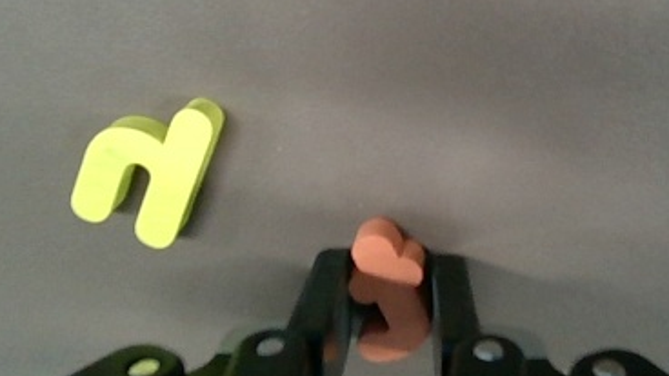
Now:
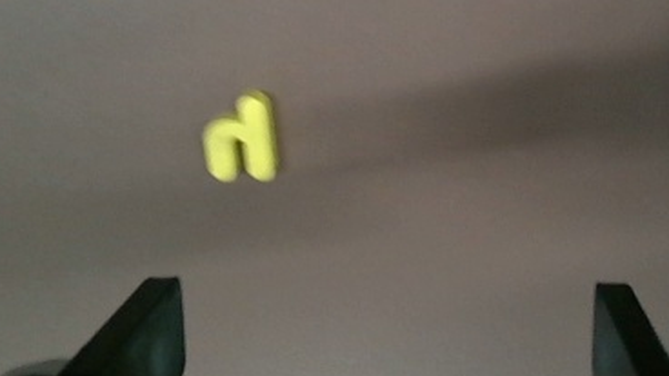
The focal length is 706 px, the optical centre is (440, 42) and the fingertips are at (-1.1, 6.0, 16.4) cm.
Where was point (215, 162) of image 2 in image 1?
[85, 185]
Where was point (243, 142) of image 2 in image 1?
[146, 171]
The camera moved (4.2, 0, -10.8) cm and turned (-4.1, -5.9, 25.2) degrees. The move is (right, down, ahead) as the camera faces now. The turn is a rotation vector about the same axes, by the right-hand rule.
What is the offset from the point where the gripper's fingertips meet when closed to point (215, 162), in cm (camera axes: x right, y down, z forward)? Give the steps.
In image 1: (85, 185)
Lens distortion: small
Without the rotation = (85, 185) rotated by (4.1, 5.9, -25.2) degrees = (252, 244)
Disparity in y = 244 - 162 = 82 px
Pixels from centre = 244 - 42 = 202 px
Depth = (focal length × move down - pixels from centre × move ahead) / disparity = (706 × 0 - 202 × (-10.8)) / 82 = (0 - (-2181.6)) / 82 = 2181.6 / 82 = 26.6 cm
Right of the camera = (x - centre x) × depth / focal length = (215 - 440) × 26.6 / 706 = -8.5 cm
Down from the camera = (y - centre y) × depth / focal length = (162 - 42) × 26.6 / 706 = 4.5 cm
From the fingertips = (right, down, depth) - fingertips = (-8.5, 4.5, 26.6) - (-1.1, 6.0, 16.4) = (-7.4, -1.5, 10.2) cm
Is that point where the fingertips would close? no
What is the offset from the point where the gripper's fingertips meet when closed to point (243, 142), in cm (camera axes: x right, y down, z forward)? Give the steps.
In image 1: (146, 171)
Lens distortion: small
Without the rotation = (146, 171) rotated by (4.1, 5.9, -25.2) degrees = (297, 210)
Disparity in y = 210 - 142 = 68 px
Pixels from centre = 210 - 42 = 168 px
Depth = (focal length × move down - pixels from centre × move ahead) / disparity = (706 × 0 - 168 × (-10.8)) / 68 = (0 - (-1814.4)) / 68 = 1814.4 / 68 = 26.7 cm
Right of the camera = (x - centre x) × depth / focal length = (243 - 440) × 26.7 / 706 = -7.5 cm
Down from the camera = (y - centre y) × depth / focal length = (142 - 42) × 26.7 / 706 = 3.8 cm
From the fingertips = (right, down, depth) - fingertips = (-7.5, 3.8, 26.7) - (-1.1, 6.0, 16.4) = (-6.4, -2.2, 10.3) cm
Is that point where the fingertips would close? no
